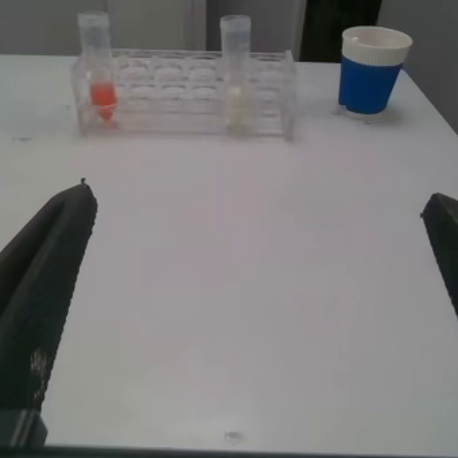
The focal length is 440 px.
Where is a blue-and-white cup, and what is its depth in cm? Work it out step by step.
Location: (377, 45)
Endpoints: (372, 113), (377, 27)
Size in the image = sqrt((377 - 372)^2 + (113 - 27)^2) = 86 px
Physical size ≈ 9.9 cm
Distance from the camera = focal length * physical size / size in the image = 440 * 9.9 / 86 = 50.7 cm
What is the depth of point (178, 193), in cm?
41.1
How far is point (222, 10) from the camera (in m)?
1.293
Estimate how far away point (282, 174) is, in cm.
43.8
